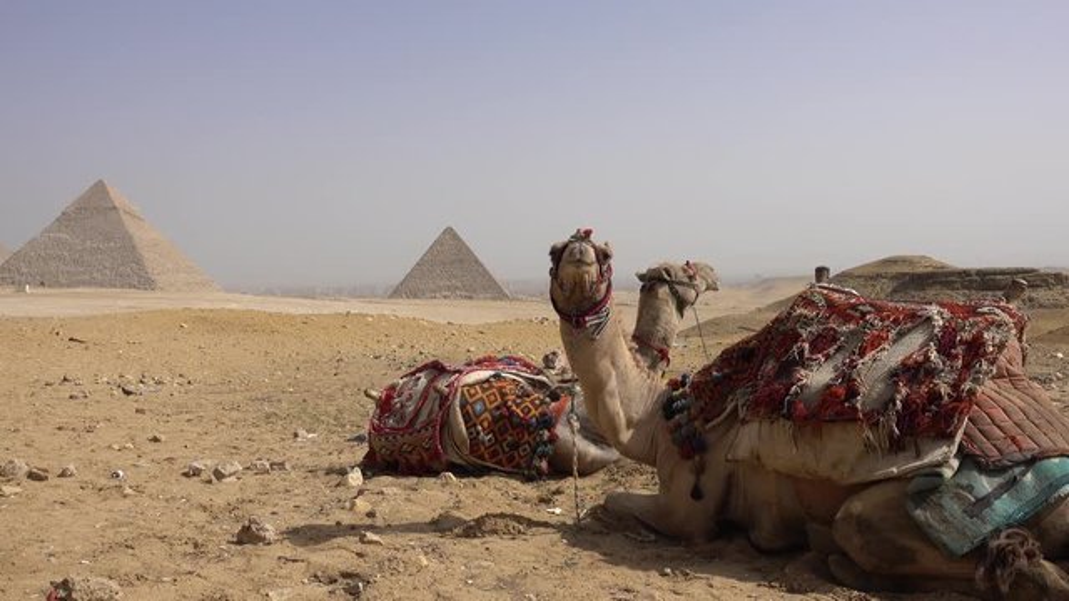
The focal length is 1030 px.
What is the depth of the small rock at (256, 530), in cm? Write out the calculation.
Opposite edges: (234, 534), (278, 535)
True span ≈ 20.0 cm
Span in the image = sqrt((278 - 234)^2 + (535 - 534)^2) = 44 px
Distance from the camera = focal length * true span / span in the image = 1030 * 20.0 / 44 = 468.2 cm
